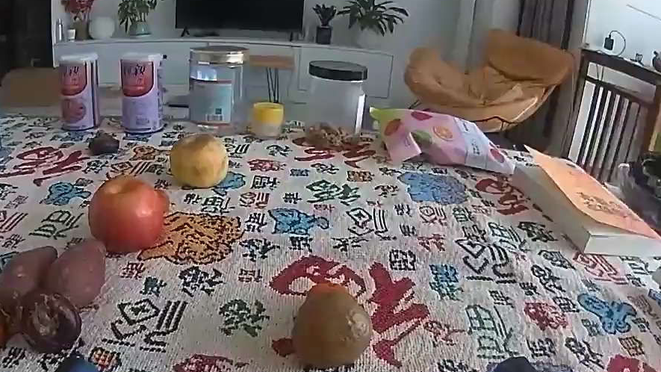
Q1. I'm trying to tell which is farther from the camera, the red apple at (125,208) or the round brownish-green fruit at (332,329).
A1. The red apple

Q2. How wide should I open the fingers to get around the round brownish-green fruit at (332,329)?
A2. Approximately 5 cm

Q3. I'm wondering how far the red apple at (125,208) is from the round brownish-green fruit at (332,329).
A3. Approximately 20 cm

